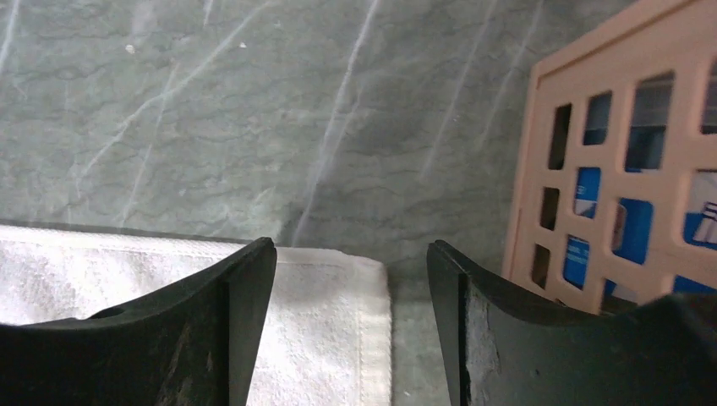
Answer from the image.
**Question:** Tell me which way, left or right, the TCP should go for the towel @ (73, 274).
**Answer:** left

**Question:** What distance is the towel from the camera at?
**Answer:** 16.6 cm

